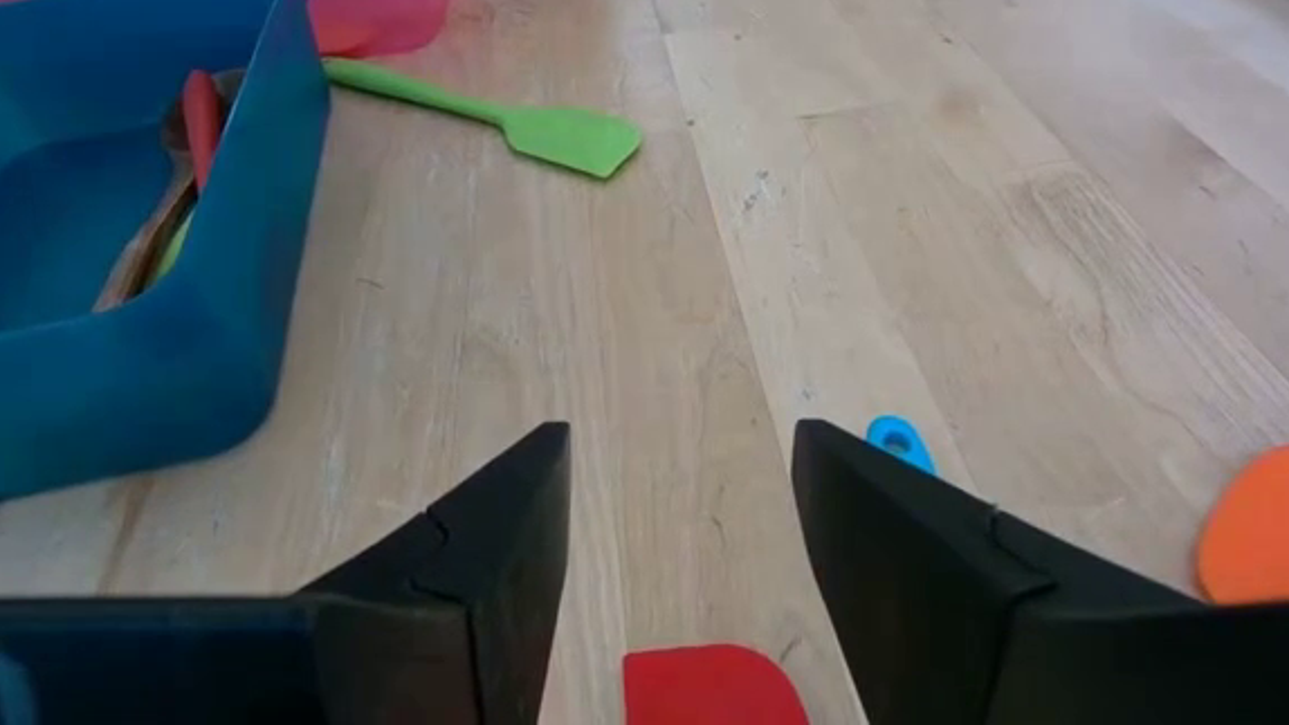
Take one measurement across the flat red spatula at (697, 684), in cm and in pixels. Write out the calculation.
Real size: about 3.7 cm
Opposite edges: (623, 684), (793, 684)
Apparent size = 793 - 623 = 170 px
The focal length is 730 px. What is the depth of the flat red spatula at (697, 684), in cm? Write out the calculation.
Depth = focal length * real size / apparent size = 730 * 3.7 / 170 = 15.9 cm
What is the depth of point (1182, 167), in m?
0.265
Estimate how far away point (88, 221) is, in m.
0.320
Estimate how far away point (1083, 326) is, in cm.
21.9
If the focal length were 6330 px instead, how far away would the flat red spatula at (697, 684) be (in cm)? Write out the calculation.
Depth = focal length * real size / apparent size = 6330 * 3.7 / 170 = 137.8 cm
